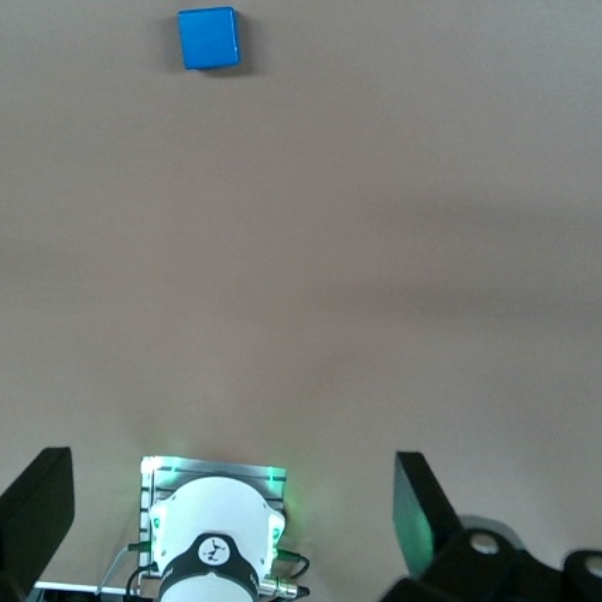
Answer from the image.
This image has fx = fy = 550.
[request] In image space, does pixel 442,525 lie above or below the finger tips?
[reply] below
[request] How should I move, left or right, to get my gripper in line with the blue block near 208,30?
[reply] left
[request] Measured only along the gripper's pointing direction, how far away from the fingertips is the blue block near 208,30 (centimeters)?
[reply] 35.4
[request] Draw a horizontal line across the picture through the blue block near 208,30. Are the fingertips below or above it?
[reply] below
